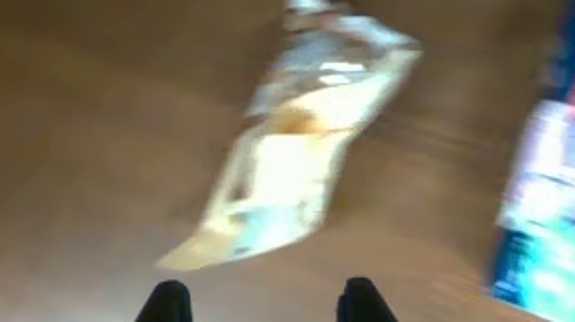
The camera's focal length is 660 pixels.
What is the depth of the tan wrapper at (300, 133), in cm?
41.3
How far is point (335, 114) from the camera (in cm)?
41.3
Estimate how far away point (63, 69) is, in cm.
55.6
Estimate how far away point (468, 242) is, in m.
0.416
